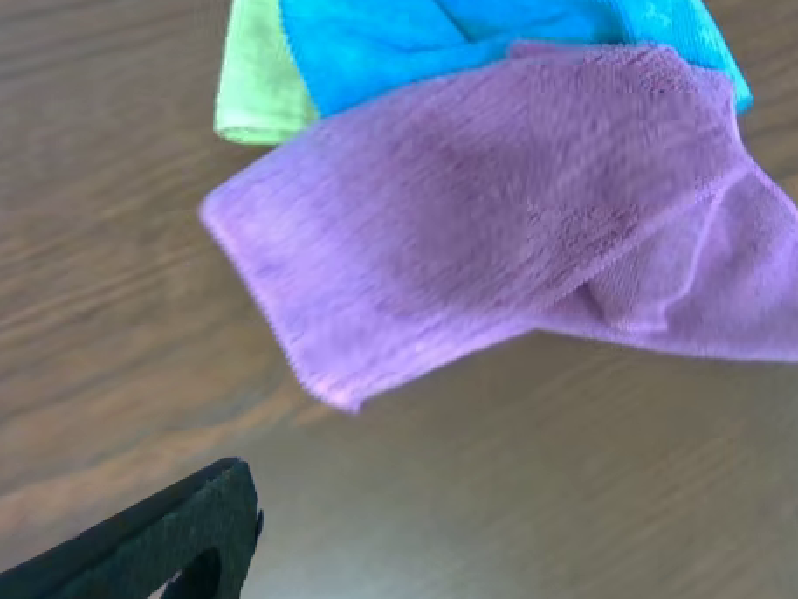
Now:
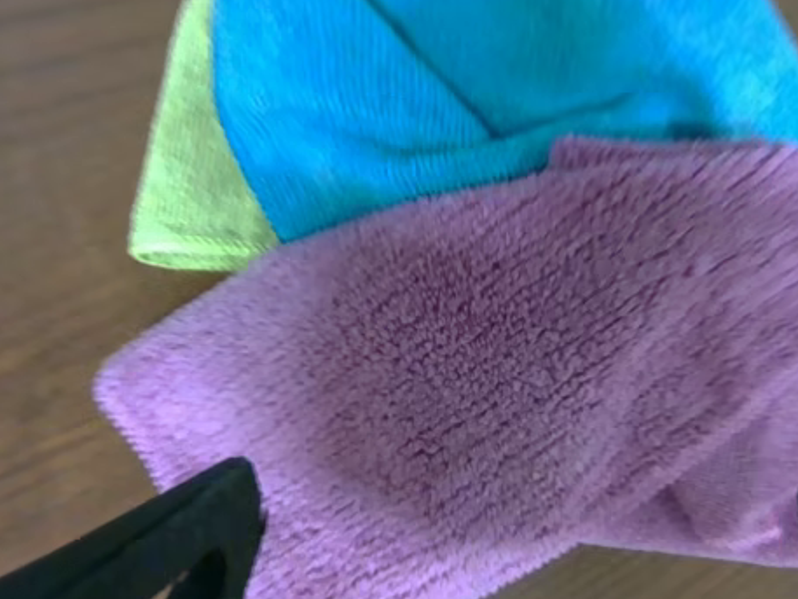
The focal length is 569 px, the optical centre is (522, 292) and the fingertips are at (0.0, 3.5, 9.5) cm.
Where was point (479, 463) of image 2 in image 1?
[456, 252]
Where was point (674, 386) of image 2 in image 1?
[589, 214]
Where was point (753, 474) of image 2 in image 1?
[646, 279]
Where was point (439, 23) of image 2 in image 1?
out of view
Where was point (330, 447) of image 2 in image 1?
[360, 246]
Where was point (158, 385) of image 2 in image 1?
[243, 208]
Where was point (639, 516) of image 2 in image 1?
[567, 307]
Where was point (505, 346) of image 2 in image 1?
[474, 172]
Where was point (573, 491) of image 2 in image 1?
[518, 276]
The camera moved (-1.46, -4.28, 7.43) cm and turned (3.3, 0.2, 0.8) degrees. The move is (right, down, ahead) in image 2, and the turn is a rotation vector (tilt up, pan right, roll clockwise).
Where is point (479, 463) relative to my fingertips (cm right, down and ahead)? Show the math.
Same point in image 1: (456, 252)
Lens distortion: small
With the camera's turn undone = (456, 252) rotated by (-3.3, -0.2, -0.8) degrees = (454, 286)
Parallax in y = 286 − 463 = -177 px
Pixels from centre = 286 − 292 = -6 px
Depth = (focal length × move down − pixels from centre × move ahead) / parallax = (569 × (-4.28) − (-6) × 7.43) / (-177) = (-2435.32 − (-44.58)) / (-177) = -2390.74 / (-177) = 13.5 cm
Right of the camera = (x − centre x) × depth / focal length = (479 − 522) × 13.5 / 569 = -1.0 cm
Down from the camera = (y − centre y) × depth / focal length = (463 − 292) × 13.5 / 569 = 4.1 cm
Offset = (right, down, depth) − fingertips = (-1.0, 4.1, 13.5) − (0.0, 3.5, 9.5) = (-1.0, 0.6, 4.0) cm
Is that point where the fingertips would close? no
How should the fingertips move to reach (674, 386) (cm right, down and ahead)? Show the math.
Same point in image 1: (589, 214)
Lens distortion: small
With the camera's turn undone = (589, 214) rotated by (-3.3, -0.2, -0.8) degrees = (586, 246)
Parallax in y = 246 − 386 = -140 px
Pixels from centre = 246 − 292 = -46 px
Depth = (focal length × move down − pixels from centre × move ahead) / parallax = (569 × (-4.28) − (-46) × 7.43) / (-140) = (-2435.32 − (-341.78)) / (-140) = -2093.54 / (-140) = 15.0 cm
Right of the camera = (x − centre x) × depth / focal length = (674 − 522) × 15.0 / 569 = 4.0 cm
Down from the camera = (y − centre y) × depth / focal length = (386 − 292) × 15.0 / 569 = 2.5 cm
Offset = (right, down, depth) − fingertips = (4.0, 2.5, 15.0) − (0.0, 3.5, 9.5) = (4.0, -1.0, 5.5) cm
Is that point where the fingertips would close? no
